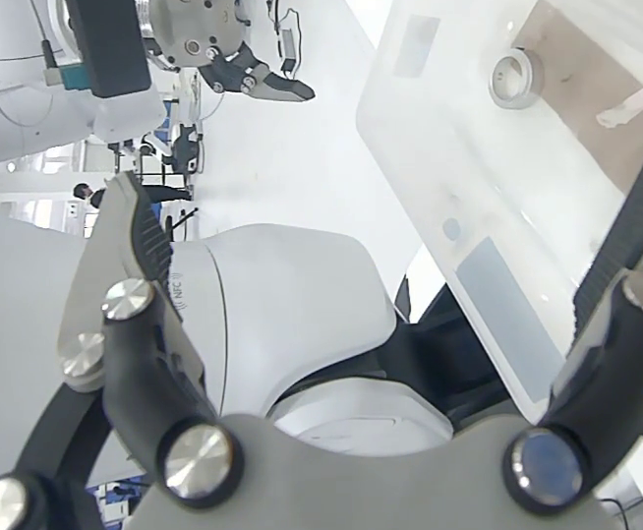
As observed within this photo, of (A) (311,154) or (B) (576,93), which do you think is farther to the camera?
(A) (311,154)

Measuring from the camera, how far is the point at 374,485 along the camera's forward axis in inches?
2.61

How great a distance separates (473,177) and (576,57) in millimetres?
142

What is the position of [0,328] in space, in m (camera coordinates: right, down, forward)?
(-0.235, 0.046, 0.382)

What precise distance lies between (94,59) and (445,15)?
280 mm

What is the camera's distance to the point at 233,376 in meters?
0.465

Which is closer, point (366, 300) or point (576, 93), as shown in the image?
point (576, 93)

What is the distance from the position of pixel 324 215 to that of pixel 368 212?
1.143 feet

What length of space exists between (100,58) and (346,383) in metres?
0.392

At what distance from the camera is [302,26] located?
221.0 centimetres

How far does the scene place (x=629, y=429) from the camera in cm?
6.9

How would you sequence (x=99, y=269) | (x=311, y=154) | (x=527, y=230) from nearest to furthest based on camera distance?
(x=99, y=269), (x=527, y=230), (x=311, y=154)

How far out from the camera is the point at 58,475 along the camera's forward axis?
0.085 metres

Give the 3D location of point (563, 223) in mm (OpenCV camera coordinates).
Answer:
(184, -29, 341)

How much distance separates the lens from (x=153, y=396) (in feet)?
0.264

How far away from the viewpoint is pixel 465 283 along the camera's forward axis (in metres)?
0.331

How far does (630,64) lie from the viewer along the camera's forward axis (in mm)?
270

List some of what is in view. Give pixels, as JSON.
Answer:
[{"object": "clear tray", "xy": [401, 38]}]
